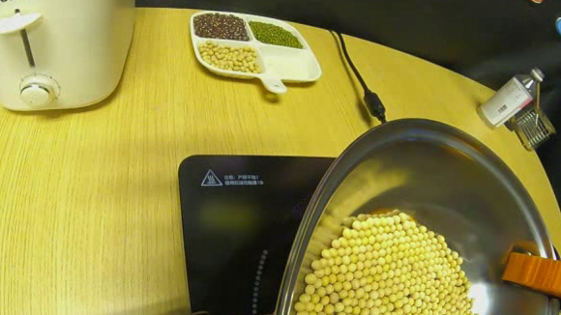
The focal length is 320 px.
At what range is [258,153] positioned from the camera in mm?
284

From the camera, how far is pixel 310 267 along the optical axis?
0.18m

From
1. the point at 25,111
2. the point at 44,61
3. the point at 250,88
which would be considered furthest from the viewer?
the point at 250,88

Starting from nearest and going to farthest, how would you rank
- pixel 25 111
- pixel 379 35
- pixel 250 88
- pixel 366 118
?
pixel 25 111 → pixel 250 88 → pixel 366 118 → pixel 379 35

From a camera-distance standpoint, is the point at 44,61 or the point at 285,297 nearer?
the point at 285,297

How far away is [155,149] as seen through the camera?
0.25 m

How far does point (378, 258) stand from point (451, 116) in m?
0.41

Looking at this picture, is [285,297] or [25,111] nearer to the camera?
[285,297]

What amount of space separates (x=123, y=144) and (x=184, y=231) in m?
0.12

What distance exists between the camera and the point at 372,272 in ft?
0.62

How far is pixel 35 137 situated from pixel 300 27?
16.28 inches

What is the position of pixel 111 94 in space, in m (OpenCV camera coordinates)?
(-0.160, -0.077, 0.266)

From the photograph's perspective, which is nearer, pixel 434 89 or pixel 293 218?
pixel 293 218

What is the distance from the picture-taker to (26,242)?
0.16 m

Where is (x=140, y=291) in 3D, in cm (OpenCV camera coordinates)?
(-9.2, 10.2, 17.5)

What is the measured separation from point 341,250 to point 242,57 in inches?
10.26

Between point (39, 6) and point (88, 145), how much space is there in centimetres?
14.2

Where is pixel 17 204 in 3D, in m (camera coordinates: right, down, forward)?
(-0.199, 0.034, 0.172)

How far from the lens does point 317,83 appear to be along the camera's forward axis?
0.38 metres

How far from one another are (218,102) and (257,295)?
0.704 ft

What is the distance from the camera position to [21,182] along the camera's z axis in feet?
0.60

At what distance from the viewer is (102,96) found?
0.24 meters

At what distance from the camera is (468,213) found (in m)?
0.22
